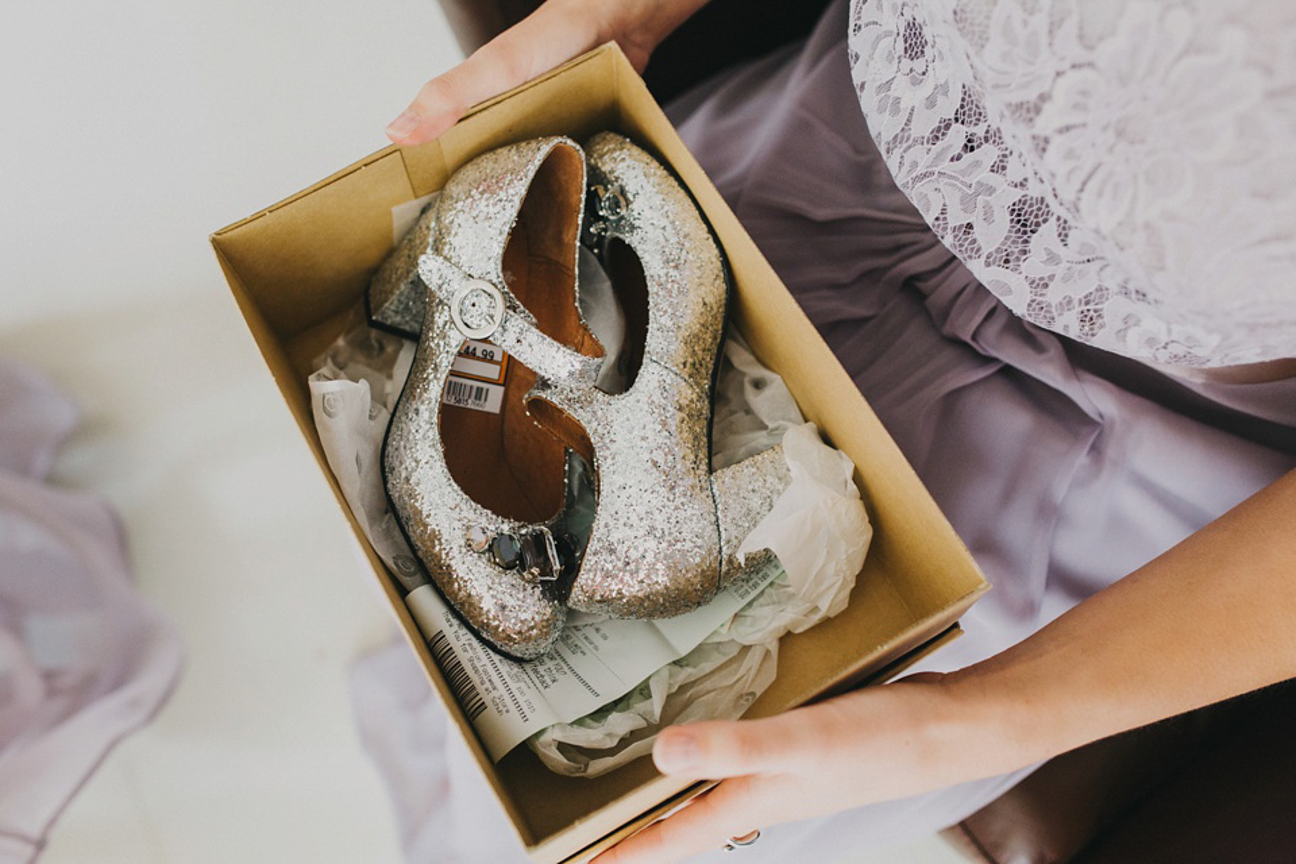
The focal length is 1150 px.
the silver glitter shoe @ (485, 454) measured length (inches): 8.7
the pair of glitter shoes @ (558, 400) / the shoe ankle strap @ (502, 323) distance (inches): 1.6
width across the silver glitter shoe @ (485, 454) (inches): 3.3
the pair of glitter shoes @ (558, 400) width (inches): 5.7
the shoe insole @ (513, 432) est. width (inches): 3.2
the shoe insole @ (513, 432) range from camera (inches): 22.1
